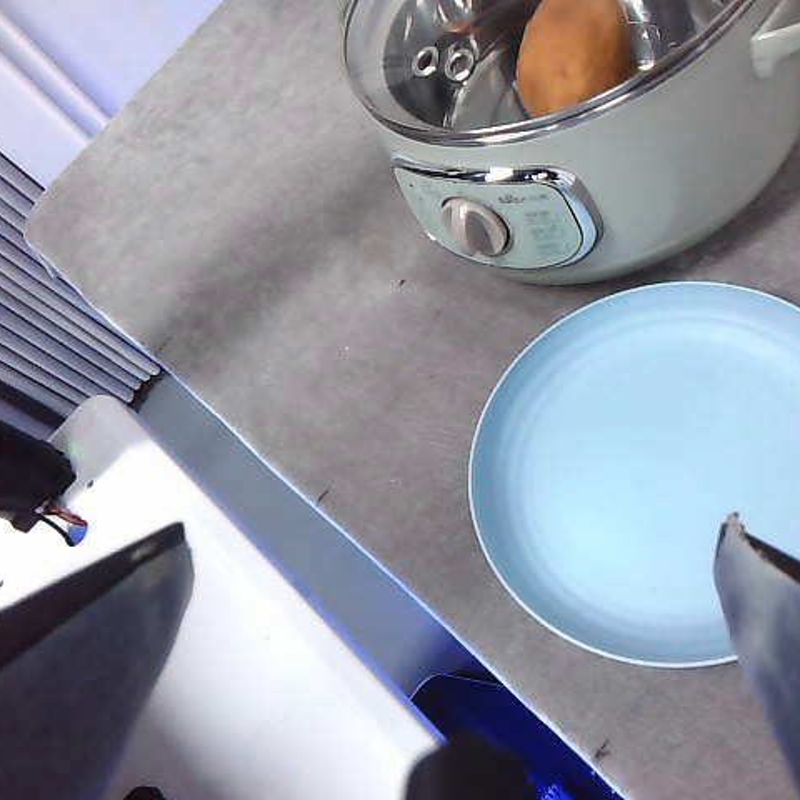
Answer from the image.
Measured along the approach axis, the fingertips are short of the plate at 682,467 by 225 millimeters.
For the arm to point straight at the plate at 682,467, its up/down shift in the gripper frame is 97 millimeters down.
